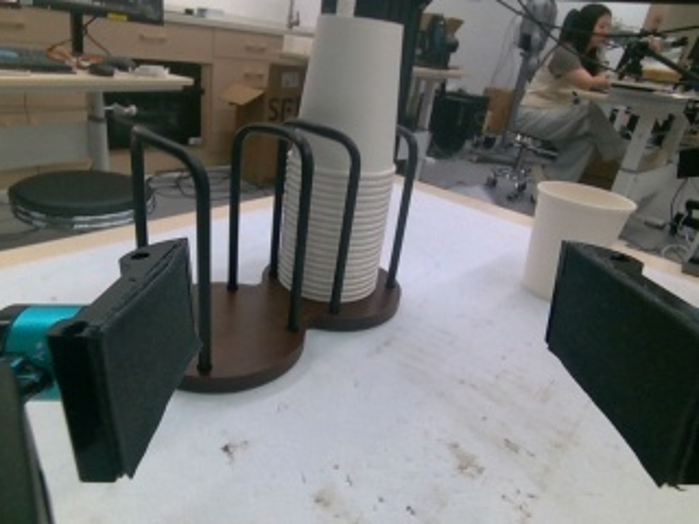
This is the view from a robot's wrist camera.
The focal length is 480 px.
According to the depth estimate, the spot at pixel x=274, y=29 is 9.3 feet from the camera.
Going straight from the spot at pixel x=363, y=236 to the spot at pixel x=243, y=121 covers 8.7 feet.
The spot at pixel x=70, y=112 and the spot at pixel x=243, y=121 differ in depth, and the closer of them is the spot at pixel x=70, y=112.
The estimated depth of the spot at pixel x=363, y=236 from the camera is 1.1 feet.
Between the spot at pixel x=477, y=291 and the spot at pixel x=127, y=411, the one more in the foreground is the spot at pixel x=127, y=411.
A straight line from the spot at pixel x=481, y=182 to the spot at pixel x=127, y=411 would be 11.6 feet long.
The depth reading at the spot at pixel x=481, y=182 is 11.3 feet.
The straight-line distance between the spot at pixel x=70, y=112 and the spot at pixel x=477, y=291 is 7.0 feet.
